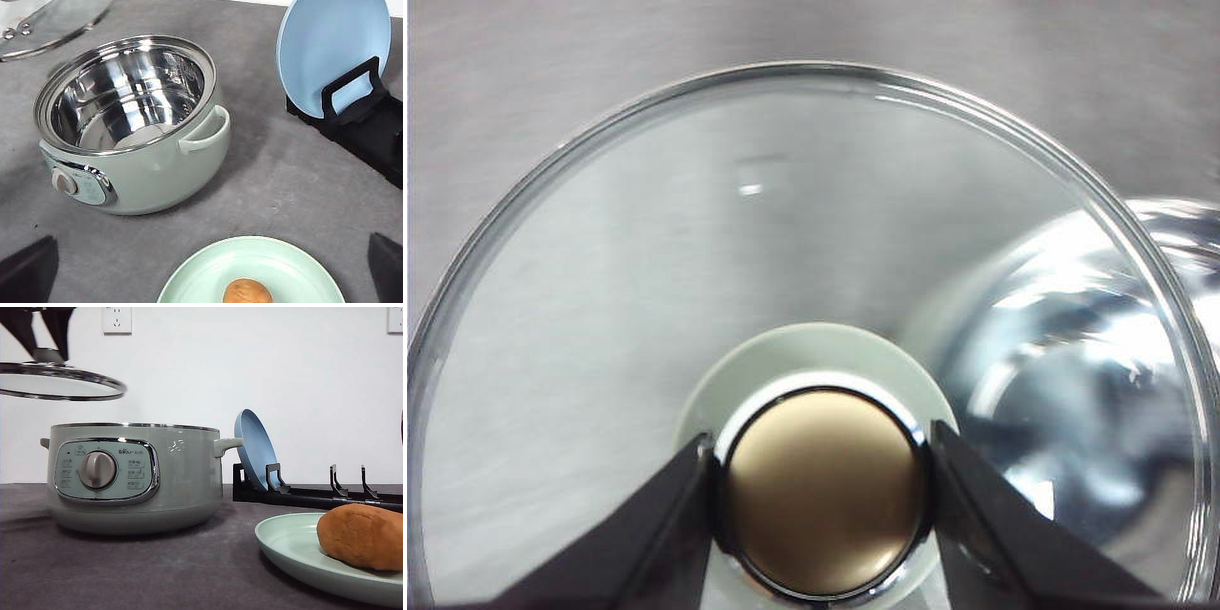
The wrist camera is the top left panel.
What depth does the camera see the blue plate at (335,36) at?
613 mm
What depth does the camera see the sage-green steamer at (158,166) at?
502 mm
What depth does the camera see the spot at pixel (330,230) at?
519 mm
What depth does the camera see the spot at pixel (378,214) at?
521 mm
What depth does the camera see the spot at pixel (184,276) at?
490 mm
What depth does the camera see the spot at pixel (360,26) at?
620 mm
